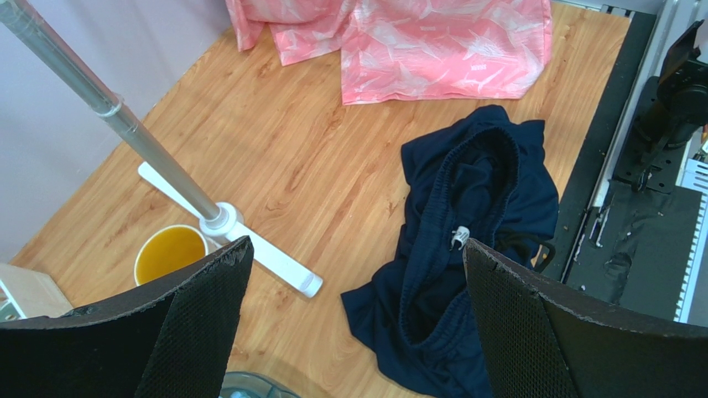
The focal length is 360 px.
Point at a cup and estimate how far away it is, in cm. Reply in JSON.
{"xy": [178, 245], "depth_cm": 43.1}
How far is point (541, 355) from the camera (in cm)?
8.5
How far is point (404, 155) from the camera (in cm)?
54.7
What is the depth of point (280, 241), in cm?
52.2
